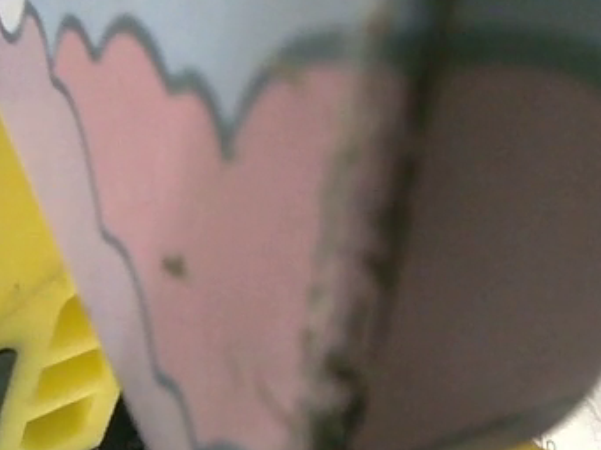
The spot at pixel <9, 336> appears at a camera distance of 8 centimeters.
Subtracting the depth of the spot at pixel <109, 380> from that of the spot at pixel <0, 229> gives -2 centimeters.
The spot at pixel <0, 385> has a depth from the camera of 9 centimeters.
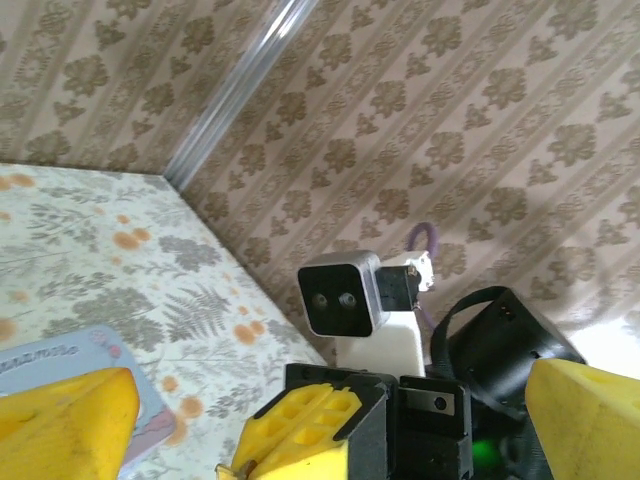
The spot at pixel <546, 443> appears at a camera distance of 9 centimeters.
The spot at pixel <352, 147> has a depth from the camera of 75 centimeters.
